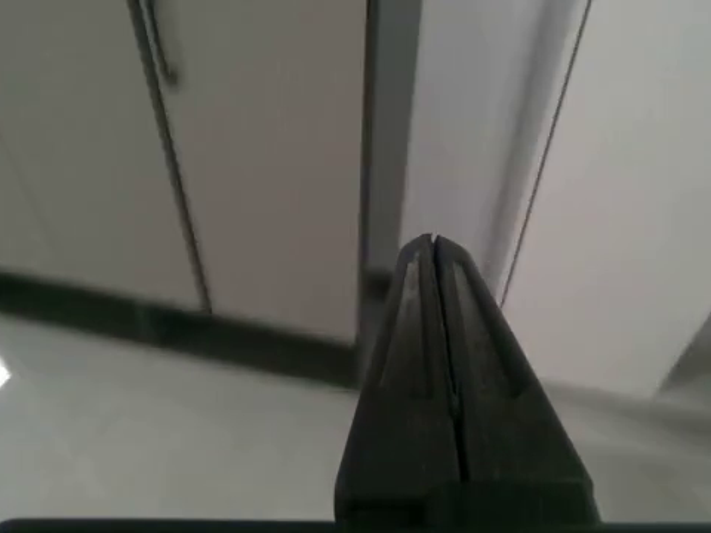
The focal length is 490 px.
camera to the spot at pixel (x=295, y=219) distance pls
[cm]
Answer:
Roughly 67.1 cm.
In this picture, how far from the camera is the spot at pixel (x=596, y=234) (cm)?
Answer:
It's roughly 57.2 cm from the lens.
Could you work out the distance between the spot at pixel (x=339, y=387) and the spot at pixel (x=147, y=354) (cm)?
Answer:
Roughly 37.4 cm in a straight line.
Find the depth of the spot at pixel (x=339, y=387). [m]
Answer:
About 0.882 m from the camera.
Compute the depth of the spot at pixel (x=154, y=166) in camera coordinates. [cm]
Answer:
Estimated at 67.8 cm.
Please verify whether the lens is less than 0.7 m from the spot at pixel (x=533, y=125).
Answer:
Yes.
